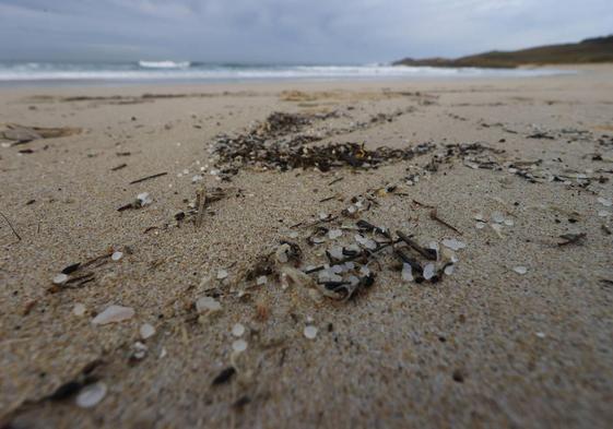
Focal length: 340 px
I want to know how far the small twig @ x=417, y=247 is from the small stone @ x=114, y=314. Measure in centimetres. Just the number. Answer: 12.9
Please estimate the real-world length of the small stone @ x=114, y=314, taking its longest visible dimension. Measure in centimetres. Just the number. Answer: 1.6
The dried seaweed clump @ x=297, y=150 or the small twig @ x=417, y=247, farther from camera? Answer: dried seaweed clump
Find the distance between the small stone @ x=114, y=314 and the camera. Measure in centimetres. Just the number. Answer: 12.9
